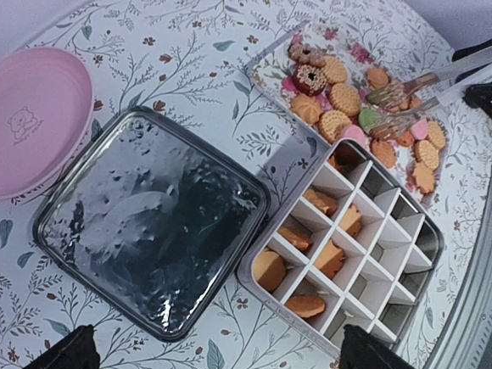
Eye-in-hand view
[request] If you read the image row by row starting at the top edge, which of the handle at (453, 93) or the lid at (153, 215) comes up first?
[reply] the handle
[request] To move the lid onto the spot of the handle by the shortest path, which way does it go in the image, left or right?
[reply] right
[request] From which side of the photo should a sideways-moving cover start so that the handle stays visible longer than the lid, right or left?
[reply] left
